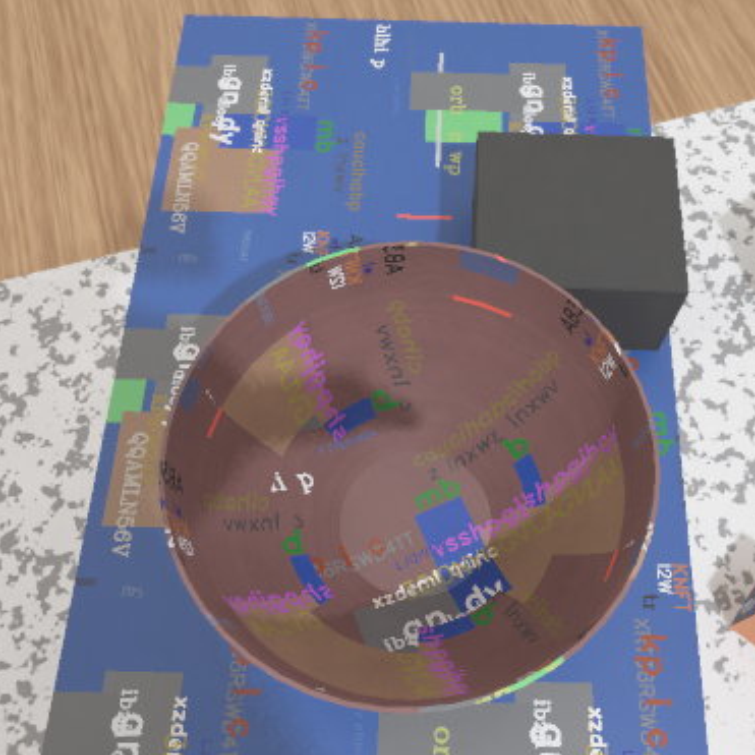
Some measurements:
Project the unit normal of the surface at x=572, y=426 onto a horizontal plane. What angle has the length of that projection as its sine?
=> 60°.
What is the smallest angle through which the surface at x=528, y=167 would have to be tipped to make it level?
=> 0°.
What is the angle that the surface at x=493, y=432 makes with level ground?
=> 46°.
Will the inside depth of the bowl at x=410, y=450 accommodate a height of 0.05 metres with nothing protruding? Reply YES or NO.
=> YES.
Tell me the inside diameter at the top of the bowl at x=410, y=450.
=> 0.18 metres.
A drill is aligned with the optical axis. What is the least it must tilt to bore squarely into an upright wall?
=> 64°.
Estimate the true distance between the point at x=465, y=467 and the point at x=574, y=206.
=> 0.13 metres.
